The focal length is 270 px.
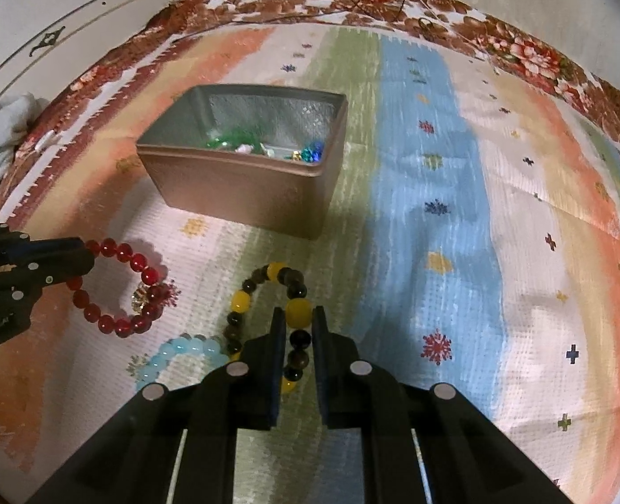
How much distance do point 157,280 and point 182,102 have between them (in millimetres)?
151

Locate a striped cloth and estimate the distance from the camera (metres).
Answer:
(433, 185), 0.219 metres

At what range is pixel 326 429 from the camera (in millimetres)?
133

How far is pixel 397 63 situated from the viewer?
1.147 ft

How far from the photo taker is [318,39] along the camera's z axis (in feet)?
1.303

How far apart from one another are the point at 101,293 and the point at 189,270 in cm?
8.3

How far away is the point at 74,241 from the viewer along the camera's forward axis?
0.432ft

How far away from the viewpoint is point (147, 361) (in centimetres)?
15.2

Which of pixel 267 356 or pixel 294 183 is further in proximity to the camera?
pixel 294 183

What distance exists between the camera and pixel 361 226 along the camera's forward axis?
0.202 meters

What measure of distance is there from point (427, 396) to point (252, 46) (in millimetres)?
544

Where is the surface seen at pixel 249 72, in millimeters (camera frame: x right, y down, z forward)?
(-86, -262, 329)

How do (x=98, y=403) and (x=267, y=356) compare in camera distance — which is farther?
(x=98, y=403)

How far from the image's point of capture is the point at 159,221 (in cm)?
20.6

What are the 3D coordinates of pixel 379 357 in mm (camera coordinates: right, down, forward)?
(42, 63, 151)

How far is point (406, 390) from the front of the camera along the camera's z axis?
7.3 cm

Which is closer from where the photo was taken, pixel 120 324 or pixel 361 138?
pixel 120 324

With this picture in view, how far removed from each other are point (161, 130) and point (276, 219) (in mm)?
121
